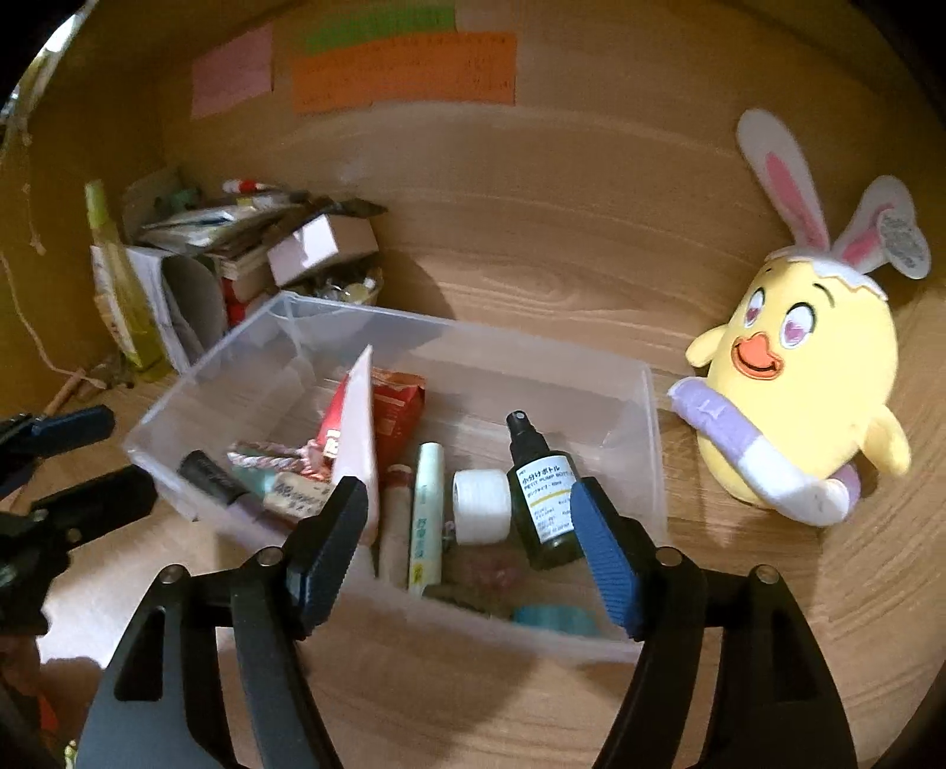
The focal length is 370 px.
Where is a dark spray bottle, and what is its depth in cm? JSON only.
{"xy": [543, 474], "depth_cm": 17.6}
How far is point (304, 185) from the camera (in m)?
0.293
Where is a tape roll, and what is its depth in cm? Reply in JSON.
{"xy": [480, 492], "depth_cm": 17.3}
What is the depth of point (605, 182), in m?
0.227
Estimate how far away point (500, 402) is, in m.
0.247
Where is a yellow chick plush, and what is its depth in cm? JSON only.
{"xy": [767, 356], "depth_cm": 15.9}
